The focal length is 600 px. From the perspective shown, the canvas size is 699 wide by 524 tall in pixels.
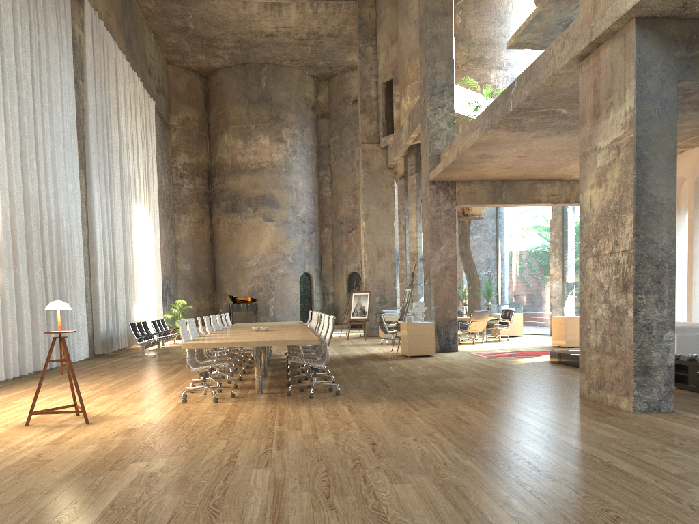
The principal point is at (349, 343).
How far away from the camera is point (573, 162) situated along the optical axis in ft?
39.1

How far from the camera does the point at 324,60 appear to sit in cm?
2565

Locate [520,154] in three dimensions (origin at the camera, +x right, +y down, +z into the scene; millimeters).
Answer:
(3173, -3501, 11133)

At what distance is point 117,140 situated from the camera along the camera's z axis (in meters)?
16.8

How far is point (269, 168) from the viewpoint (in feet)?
85.6

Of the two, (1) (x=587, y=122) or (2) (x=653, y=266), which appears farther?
(1) (x=587, y=122)

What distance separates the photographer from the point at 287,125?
2629 centimetres

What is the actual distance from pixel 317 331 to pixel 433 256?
4.38 meters

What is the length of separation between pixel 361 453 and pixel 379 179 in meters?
16.8

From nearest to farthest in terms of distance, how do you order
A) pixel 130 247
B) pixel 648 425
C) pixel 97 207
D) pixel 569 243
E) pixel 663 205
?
pixel 648 425
pixel 663 205
pixel 97 207
pixel 130 247
pixel 569 243

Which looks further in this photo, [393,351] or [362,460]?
[393,351]

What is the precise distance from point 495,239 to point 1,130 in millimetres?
14870

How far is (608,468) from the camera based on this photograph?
13.5ft

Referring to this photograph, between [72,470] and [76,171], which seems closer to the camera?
[72,470]

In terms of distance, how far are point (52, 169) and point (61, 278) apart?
85.0 inches

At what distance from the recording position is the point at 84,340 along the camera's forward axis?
44.6ft

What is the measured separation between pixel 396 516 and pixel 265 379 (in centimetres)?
652

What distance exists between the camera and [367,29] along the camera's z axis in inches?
784

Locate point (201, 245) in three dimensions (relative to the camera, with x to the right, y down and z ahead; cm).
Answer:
(-666, -438, 2704)

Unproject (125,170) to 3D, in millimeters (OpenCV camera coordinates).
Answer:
(-6565, -5063, 17563)

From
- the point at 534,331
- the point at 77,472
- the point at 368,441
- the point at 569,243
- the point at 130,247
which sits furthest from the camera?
the point at 534,331

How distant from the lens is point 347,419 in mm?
6107

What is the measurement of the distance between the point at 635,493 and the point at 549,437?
1.52 metres
